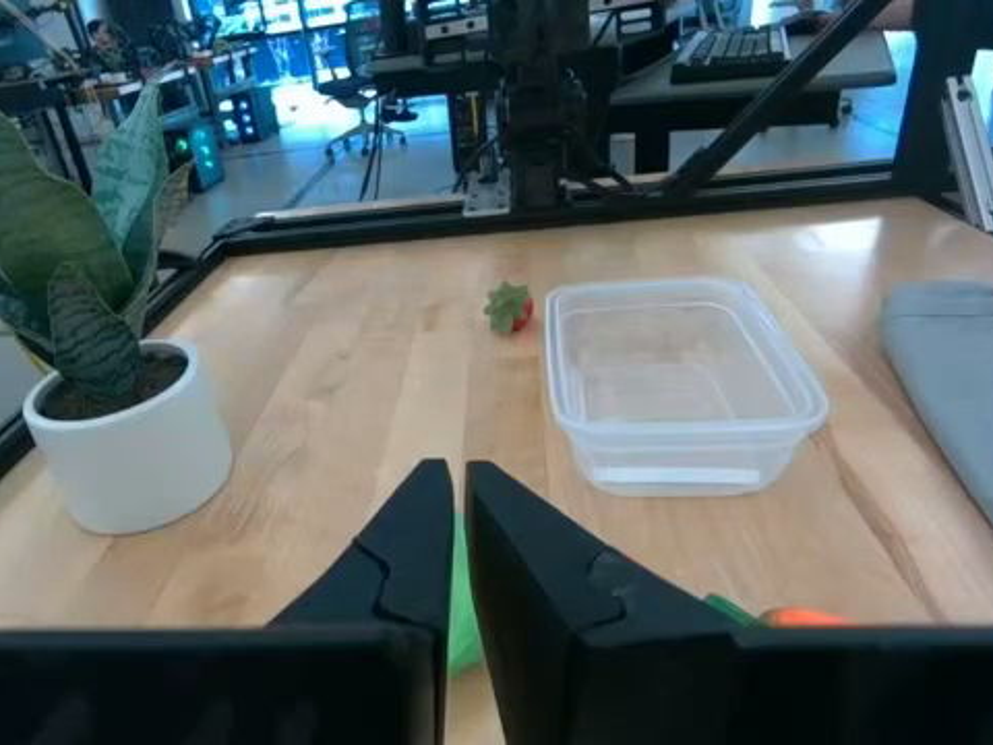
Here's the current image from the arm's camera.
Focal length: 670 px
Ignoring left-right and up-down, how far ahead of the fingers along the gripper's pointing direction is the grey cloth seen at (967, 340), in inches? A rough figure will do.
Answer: 11
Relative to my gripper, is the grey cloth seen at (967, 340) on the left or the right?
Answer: right
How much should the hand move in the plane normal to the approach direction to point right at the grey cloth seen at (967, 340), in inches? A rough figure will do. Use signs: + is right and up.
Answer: (13, -2)
